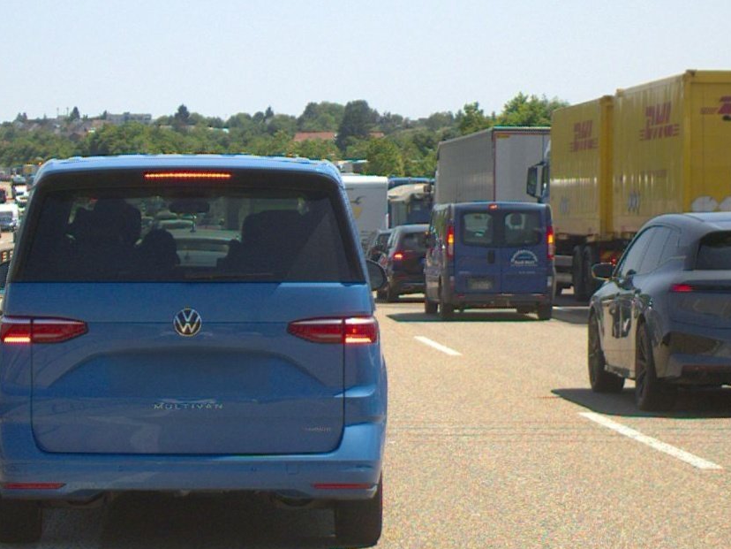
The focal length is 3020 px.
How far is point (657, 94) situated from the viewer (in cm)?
5451

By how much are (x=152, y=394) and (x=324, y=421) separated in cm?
79

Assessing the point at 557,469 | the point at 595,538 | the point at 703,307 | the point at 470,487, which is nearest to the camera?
the point at 595,538

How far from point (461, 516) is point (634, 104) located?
42.2m

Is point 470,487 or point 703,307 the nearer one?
point 470,487

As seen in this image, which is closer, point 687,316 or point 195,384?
point 195,384

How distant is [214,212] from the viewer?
45.4 ft

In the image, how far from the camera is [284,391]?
13789 mm

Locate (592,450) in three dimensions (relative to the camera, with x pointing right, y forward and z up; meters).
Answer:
(1.57, 21.03, -1.21)

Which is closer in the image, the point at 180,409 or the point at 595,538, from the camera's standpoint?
the point at 180,409

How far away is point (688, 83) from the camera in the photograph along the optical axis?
51081mm

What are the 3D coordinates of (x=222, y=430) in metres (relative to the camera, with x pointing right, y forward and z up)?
(-0.65, 13.74, -0.70)

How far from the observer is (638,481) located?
1871 cm

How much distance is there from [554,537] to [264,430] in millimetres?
2180

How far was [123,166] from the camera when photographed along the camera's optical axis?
13.9 metres

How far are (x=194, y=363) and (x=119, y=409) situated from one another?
40 centimetres

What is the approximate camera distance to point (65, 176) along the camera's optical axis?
46.3ft

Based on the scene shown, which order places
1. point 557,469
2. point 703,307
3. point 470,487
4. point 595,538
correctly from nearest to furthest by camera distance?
point 595,538 → point 470,487 → point 557,469 → point 703,307

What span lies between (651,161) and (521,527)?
1573 inches

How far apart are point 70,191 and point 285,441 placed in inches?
59.3

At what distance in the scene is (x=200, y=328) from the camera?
45.1 feet

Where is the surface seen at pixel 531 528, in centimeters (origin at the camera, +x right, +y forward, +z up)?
(86, 1574, -131)

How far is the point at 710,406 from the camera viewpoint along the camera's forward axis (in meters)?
26.7
